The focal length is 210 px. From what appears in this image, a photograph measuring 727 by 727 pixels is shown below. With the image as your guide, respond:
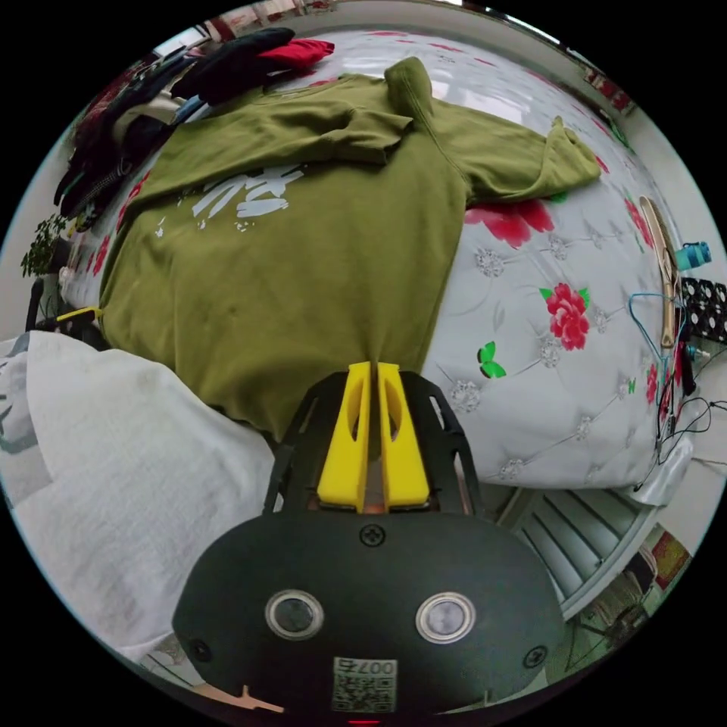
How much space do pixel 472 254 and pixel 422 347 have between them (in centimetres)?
12.3

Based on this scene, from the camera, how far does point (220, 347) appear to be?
0.686ft

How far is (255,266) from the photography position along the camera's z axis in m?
0.201

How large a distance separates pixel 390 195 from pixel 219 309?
0.753 ft

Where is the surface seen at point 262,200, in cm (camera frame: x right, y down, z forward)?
(-12.5, -21.0, 19.7)

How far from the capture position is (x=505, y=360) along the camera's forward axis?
196mm

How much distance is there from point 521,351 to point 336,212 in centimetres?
25.2

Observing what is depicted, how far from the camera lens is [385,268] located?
19.0 centimetres

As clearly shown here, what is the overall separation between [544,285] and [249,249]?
351 mm

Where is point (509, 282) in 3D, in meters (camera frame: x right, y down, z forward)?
(0.165, -0.097, 0.193)

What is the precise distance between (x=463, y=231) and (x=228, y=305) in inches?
10.99

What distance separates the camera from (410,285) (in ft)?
0.630

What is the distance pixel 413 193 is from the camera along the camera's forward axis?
7.12 inches

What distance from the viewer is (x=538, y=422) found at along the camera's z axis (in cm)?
19.3

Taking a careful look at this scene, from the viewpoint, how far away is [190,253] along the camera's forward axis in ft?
0.669

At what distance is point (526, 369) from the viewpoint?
0.193m

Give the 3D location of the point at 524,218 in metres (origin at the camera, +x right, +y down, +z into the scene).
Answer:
(0.208, -0.193, 0.182)

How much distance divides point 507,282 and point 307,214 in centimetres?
23.5
